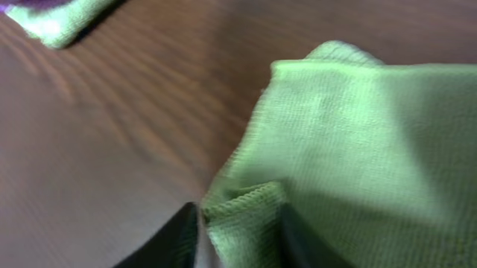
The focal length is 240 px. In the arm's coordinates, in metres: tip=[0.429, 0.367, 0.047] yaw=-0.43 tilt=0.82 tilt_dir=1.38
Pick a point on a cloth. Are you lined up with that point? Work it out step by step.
Cloth: pixel (356, 151)
Spot straight below the gripper: (235, 221)
Gap right in the image ~ 0.051 m
Gap up in the image ~ 0.029 m
Image right, in the arm's axes = (cos(yaw), sin(yaw)) = (cos(-0.43), sin(-0.43)) = (0.909, -0.417)
Image up, in the arm's axes = (-sin(yaw), cos(yaw)) = (0.417, 0.909)
Move = gap right * image right + gap up * image up = 0.051 * (0.909, -0.417) + 0.029 * (0.417, 0.909) = (0.058, 0.005) m
Target = tip + move = (0.429, 0.367) + (0.058, 0.005) = (0.487, 0.372) m
Distance to move = sqrt(0.058**2 + 0.005**2) = 0.058 m
Lined up (within 0.02 m)? 0.058 >= 0.02, so no
